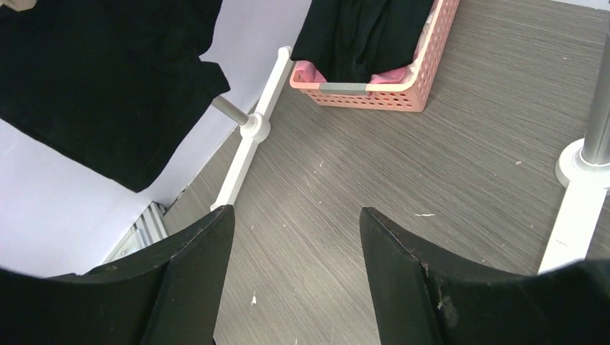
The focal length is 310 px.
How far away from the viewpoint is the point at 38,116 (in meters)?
0.311

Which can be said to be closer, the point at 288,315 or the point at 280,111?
the point at 288,315

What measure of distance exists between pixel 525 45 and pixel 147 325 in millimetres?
523

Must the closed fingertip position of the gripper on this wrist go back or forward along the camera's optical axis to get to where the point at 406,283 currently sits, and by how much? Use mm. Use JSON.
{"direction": "back", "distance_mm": 64}

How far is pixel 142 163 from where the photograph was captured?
38.6 cm

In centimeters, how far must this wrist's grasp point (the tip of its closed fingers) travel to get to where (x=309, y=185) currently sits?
37.2

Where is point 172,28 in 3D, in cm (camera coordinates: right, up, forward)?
(-15.2, 17.4, 36.3)

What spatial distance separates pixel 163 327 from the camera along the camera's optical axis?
0.075 meters

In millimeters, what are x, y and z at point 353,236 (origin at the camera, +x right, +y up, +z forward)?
(75, -87, 446)

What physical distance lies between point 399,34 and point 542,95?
0.632 feet

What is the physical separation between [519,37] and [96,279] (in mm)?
537

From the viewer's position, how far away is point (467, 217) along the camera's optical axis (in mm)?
376

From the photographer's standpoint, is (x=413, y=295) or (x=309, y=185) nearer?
(x=413, y=295)

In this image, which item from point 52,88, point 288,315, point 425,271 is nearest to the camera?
point 425,271

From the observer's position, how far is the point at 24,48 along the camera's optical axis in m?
0.284

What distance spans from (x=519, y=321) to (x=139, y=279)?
0.069m

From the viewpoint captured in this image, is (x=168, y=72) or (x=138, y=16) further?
(x=168, y=72)

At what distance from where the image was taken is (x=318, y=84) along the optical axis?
47.5 centimetres

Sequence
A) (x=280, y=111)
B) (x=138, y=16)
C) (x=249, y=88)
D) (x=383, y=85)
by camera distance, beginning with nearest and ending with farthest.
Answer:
(x=138, y=16) → (x=383, y=85) → (x=280, y=111) → (x=249, y=88)

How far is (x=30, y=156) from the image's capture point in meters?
0.556

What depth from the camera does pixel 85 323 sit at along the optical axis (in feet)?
0.171

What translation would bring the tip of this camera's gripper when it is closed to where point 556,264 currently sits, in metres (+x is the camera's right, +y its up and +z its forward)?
(0.252, -0.069, 0.151)

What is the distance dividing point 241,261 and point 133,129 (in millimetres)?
284

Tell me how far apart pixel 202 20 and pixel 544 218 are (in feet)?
1.529

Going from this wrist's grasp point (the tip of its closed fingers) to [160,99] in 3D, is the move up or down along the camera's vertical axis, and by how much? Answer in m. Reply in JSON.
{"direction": "up", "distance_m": 0.112}

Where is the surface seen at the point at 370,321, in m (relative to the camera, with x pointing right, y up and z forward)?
(0.088, -0.185, 0.393)

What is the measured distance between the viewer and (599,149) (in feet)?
0.901
